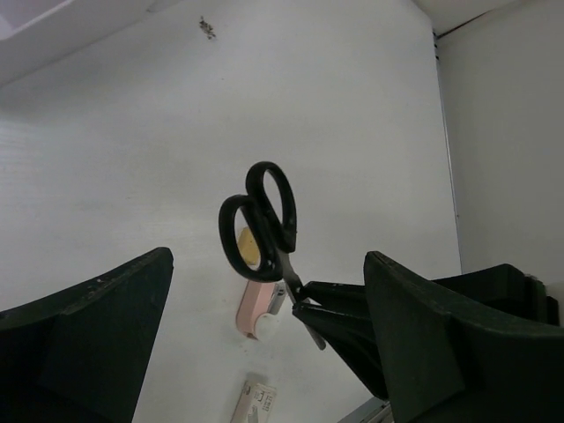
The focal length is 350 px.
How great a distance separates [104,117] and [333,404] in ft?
1.270

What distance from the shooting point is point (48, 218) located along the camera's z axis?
0.227 metres

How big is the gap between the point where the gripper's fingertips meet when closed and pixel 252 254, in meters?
0.182

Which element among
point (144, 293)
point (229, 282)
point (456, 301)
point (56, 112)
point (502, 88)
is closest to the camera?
point (456, 301)

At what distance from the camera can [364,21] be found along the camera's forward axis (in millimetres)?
553

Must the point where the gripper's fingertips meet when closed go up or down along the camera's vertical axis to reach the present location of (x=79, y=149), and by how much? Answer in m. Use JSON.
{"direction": "up", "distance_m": 0.065}

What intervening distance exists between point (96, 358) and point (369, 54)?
0.586m

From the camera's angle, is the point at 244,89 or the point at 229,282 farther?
the point at 244,89

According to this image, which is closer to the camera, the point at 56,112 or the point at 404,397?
the point at 404,397

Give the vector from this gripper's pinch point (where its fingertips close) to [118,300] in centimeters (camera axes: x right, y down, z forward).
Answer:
(-4.2, 0.8, -4.9)

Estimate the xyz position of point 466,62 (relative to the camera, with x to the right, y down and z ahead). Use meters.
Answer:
(0.456, -0.375, 0.827)

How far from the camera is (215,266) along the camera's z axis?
31.3 centimetres

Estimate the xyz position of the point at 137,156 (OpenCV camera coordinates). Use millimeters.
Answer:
(-113, -48, 273)

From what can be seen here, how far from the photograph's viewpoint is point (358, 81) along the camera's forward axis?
521 mm

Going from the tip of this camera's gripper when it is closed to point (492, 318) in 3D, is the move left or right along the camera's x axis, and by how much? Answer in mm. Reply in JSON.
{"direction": "right", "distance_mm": 53}

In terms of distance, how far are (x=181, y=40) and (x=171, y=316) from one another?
0.245 meters

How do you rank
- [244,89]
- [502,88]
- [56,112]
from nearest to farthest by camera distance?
[56,112], [244,89], [502,88]

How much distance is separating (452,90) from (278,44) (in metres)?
0.637

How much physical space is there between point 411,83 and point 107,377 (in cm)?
71.0

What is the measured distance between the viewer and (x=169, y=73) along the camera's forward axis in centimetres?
30.1

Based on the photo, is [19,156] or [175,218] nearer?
[19,156]

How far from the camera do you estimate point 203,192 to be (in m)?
0.312

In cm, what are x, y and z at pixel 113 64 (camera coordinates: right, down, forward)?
(-13.0, -11.9, 26.7)

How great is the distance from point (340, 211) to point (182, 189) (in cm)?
22.7

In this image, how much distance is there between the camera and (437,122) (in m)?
0.729

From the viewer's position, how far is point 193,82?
317mm

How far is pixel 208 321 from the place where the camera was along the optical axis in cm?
30.2
